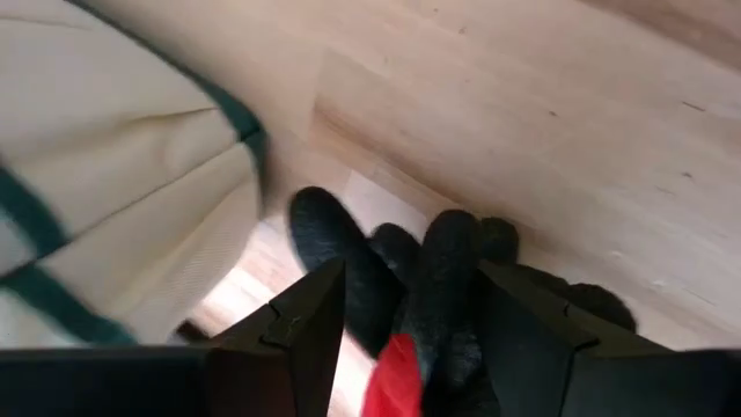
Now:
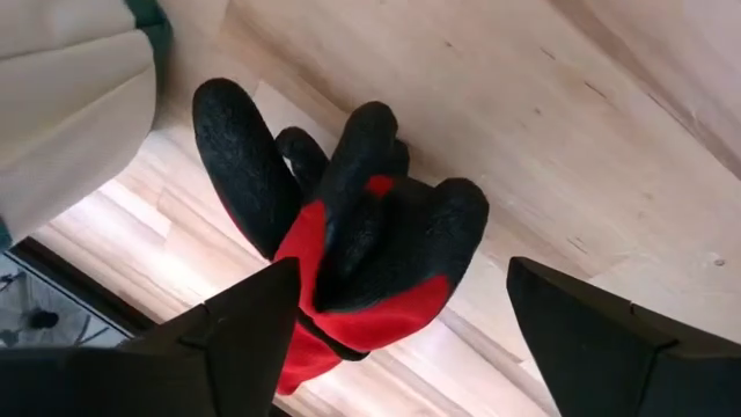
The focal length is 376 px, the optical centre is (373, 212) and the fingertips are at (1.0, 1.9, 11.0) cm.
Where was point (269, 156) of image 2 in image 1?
[365, 259]
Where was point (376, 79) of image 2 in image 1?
[470, 158]
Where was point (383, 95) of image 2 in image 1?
[481, 174]
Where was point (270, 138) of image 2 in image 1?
[362, 239]
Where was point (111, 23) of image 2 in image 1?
[217, 146]
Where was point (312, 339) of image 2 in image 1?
out of view
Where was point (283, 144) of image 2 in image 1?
[376, 245]
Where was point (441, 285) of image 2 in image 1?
out of view
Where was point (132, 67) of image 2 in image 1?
[234, 179]
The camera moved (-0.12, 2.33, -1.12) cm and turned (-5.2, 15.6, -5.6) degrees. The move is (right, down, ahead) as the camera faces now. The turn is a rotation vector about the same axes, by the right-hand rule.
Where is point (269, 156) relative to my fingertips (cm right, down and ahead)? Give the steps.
In image 1: (365, 259)
Lens distortion: small
Corrected for the turn = (365, 259) rotated by (5.2, -15.6, 5.6) degrees = (257, 220)
Parallax in y = 220 − 156 = 64 px
Pixels from centre = 220 − 212 = 8 px
Depth = (focal length × move down − pixels from centre × move ahead) ÷ parallax = (376 × 2.33 − 8 × (-1.12)) ÷ 64 = (876.08 − (-8.96)) ÷ 64 = 885.04 ÷ 64 = 13.8 cm
Right of the camera = (x − centre x) × depth ÷ focal length = (269 − 373) × 13.8 ÷ 376 = -3.8 cm
Down from the camera = (y − centre y) × depth ÷ focal length = (156 − 212) × 13.8 ÷ 376 = -2.1 cm
Offset = (right, down, depth) − fingertips = (-3.8, -2.1, 13.8) − (1.0, 1.9, 11.0) = (-4.8, -4.0, 2.8) cm
If I closed now, would that point be between the fingertips? no
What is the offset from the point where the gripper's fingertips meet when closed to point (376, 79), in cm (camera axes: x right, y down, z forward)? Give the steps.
In image 1: (470, 158)
Lens distortion: small
Corrected for the turn = (470, 158) rotated by (5.2, -15.6, 5.6) degrees = (373, 130)
Parallax in y = 130 − 79 = 51 px
Pixels from centre = 130 − 212 = -82 px
Depth = (focal length × move down − pixels from centre × move ahead) ÷ parallax = (376 × 2.33 − (-82) × (-1.12)) ÷ 51 = (876.08 − 91.84) ÷ 51 = 784.24 ÷ 51 = 15.4 cm
Right of the camera = (x − centre x) × depth ÷ focal length = (376 − 373) × 15.4 ÷ 376 = 0.1 cm
Down from the camera = (y − centre y) × depth ÷ focal length = (79 − 212) × 15.4 ÷ 376 = -5.4 cm
Offset = (right, down, depth) − fingertips = (0.1, -5.4, 15.4) − (1.0, 1.9, 11.0) = (-0.9, -7.3, 4.4) cm
If I closed now, would that point be between the fingertips? no
